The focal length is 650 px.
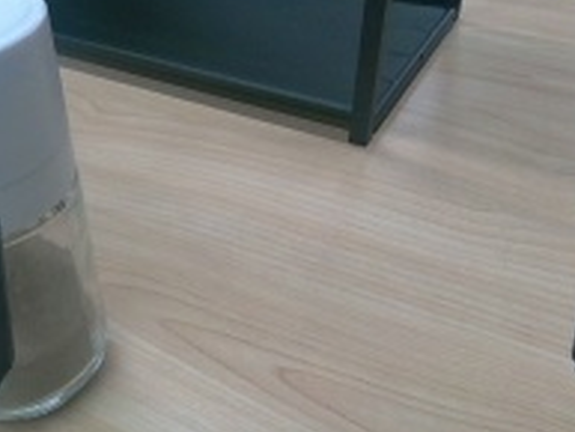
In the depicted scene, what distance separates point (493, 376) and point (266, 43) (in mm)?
283

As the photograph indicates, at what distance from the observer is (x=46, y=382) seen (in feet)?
0.66

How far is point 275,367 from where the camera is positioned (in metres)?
0.24

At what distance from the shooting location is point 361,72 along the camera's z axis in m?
0.32

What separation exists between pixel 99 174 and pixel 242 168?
0.07 metres

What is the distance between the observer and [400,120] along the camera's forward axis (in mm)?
380

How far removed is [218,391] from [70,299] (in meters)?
0.07

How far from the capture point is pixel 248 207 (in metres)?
0.31

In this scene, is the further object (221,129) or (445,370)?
(221,129)

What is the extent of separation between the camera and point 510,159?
13.87 inches

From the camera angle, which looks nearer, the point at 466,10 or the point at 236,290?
the point at 236,290

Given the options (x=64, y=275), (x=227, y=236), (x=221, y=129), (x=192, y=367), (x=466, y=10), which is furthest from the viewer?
(x=466, y=10)

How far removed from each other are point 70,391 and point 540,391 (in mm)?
163

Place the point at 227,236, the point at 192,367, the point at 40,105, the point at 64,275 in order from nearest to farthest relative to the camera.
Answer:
the point at 40,105
the point at 64,275
the point at 192,367
the point at 227,236

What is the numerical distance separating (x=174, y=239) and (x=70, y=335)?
0.319 feet

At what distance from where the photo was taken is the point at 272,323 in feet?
0.83

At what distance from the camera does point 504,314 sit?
0.865ft

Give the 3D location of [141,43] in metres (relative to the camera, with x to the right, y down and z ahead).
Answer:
(-0.101, -0.120, 0.441)

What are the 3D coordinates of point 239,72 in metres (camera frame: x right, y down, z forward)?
(-0.030, -0.090, 0.405)

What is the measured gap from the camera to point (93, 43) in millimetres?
430

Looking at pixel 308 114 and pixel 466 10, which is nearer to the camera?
pixel 308 114

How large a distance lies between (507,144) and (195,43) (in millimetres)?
215

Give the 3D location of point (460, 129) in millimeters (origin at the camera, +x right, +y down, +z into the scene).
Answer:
(97, -49, 374)
